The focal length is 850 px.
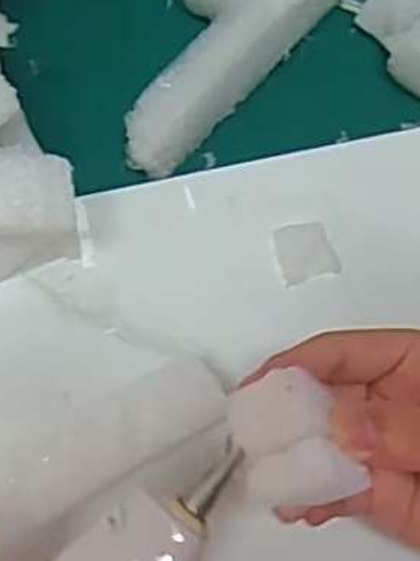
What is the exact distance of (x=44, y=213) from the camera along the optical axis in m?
0.332

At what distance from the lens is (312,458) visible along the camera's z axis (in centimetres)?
24.8

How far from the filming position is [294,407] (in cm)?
25.3

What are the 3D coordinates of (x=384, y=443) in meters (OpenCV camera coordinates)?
(0.053, 0.050, 0.265)

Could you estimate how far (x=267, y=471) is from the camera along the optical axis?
0.251 metres

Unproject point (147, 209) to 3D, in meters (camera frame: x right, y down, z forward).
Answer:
(-0.030, -0.034, 0.409)

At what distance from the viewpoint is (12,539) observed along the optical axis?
296 millimetres

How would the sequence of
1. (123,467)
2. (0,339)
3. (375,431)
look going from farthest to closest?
(0,339)
(123,467)
(375,431)

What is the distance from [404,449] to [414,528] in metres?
0.065

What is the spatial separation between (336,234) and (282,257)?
0.094 feet

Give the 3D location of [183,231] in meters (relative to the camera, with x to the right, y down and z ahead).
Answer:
(-0.013, -0.023, 0.409)

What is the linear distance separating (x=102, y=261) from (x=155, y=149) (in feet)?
0.200

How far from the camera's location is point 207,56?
410 millimetres

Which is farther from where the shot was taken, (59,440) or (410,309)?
(410,309)

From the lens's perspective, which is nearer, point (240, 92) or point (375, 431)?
point (375, 431)

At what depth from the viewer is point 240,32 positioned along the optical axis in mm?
416

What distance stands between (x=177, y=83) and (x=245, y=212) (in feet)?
0.228

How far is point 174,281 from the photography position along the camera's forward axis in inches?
15.70

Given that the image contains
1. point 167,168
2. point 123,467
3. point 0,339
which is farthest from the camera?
point 167,168

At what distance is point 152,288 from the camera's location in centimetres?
39.5

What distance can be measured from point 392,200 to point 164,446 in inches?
7.01

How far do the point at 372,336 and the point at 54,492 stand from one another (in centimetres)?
12.8

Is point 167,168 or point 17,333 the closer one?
point 17,333
